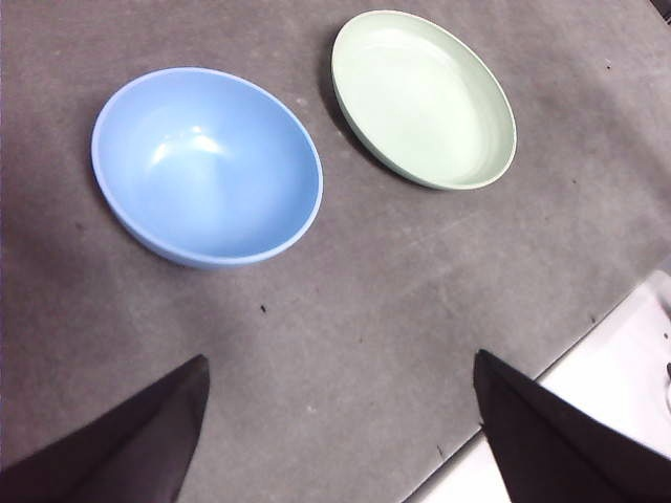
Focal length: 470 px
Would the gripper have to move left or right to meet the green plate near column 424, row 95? right
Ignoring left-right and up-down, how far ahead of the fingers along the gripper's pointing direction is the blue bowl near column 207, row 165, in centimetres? 23.4
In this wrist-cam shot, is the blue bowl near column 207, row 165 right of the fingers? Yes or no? no
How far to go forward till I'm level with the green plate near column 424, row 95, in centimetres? 39.6
